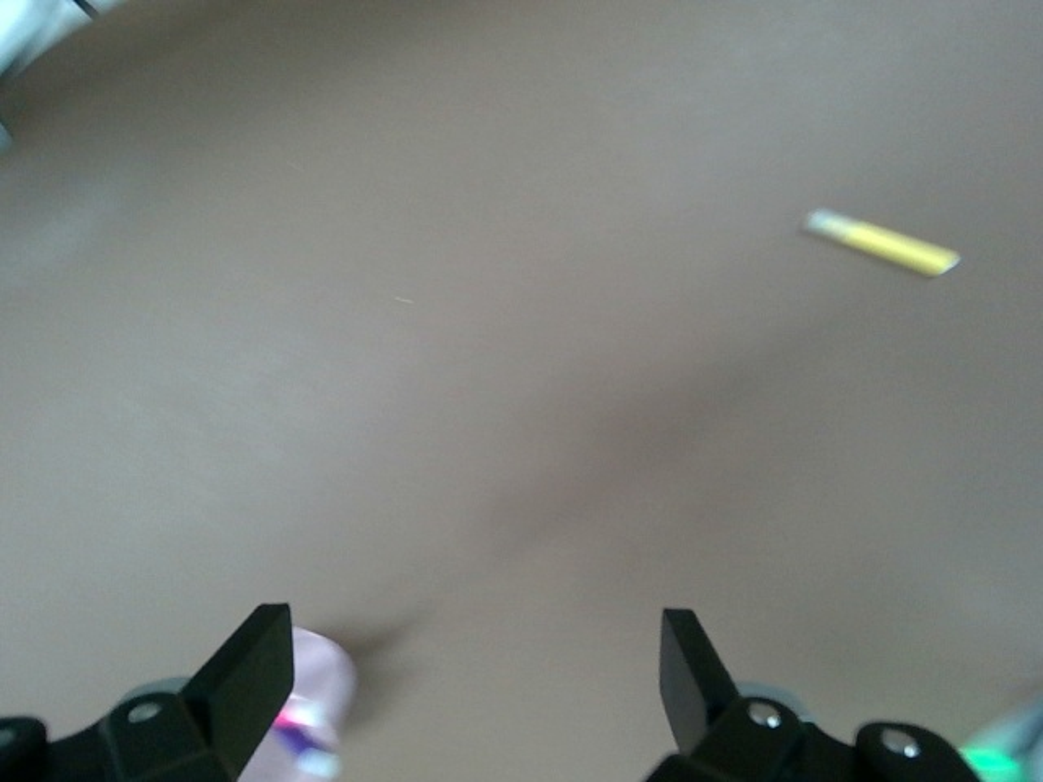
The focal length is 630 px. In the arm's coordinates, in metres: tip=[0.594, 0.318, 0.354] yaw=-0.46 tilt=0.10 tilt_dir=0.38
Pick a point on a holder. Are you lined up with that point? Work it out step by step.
Holder: at (312, 685)
Going straight down, the gripper lands at: (479, 448)
Offset right in the picture ≈ -0.137 m
Offset up in the picture ≈ -0.187 m
Picture right, in the arm's axes = (cos(yaw), sin(yaw)) = (cos(-0.46), sin(-0.46)) = (0.896, -0.444)
Picture up, in the arm's axes = (-sin(yaw), cos(yaw)) = (0.444, 0.896)
Move = offset right * picture right + offset up * picture up = -0.137 * (0.896, -0.444) + (-0.187) * (0.444, 0.896) = (-0.206, -0.107) m
Goal = tip + move = (0.594, 0.318) + (-0.206, -0.107) = (0.388, 0.211) m
Length of the move = sqrt((-0.206)^2 + (-0.107)^2) = 0.232 m
Lined up (within 0.02 m)? 0.232 >= 0.02, so no
